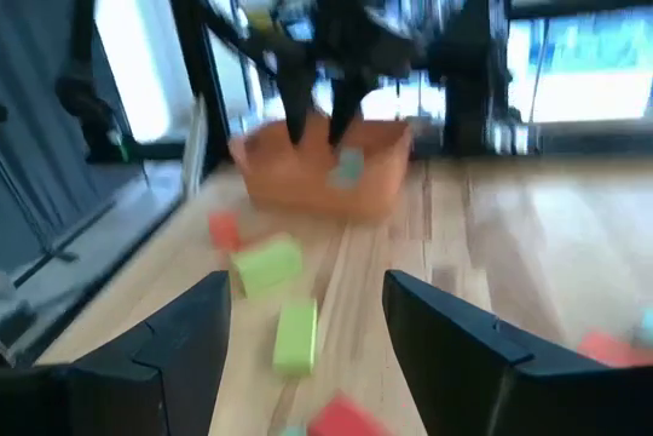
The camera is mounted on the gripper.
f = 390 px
Question: I want a half-size crop that excludes the orange block near <223, 219>. Which half do I discard, right or left?
Answer: Left.

Question: Cutting away the image from the top down, is the orange block near <223, 219> gone before the light green bar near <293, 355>?
Answer: Yes.

Question: Is `depth(the orange block near <223, 219>) - depth(the light green bar)` negative or positive?
Answer: Positive.

Question: Suppose the image is a map with north at the bottom. Is the orange block near <223, 219> north of the light green bar?
Answer: No.

